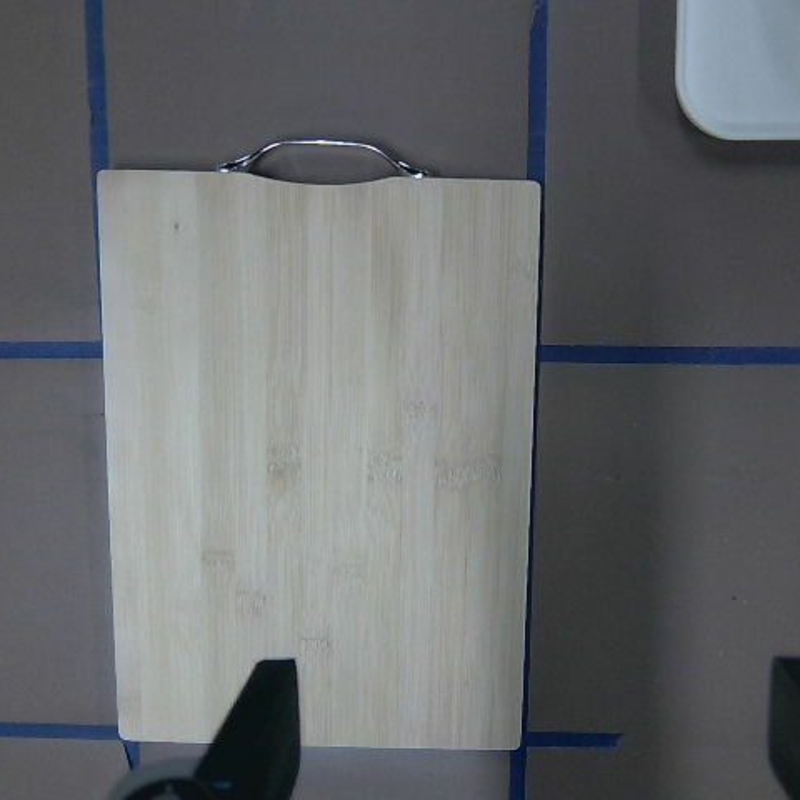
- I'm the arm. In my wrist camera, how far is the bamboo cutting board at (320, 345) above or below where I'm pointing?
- 0.058 m up.
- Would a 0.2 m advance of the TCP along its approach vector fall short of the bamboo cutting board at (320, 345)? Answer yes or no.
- Yes.
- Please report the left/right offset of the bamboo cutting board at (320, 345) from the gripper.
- 0.097 m to the left.
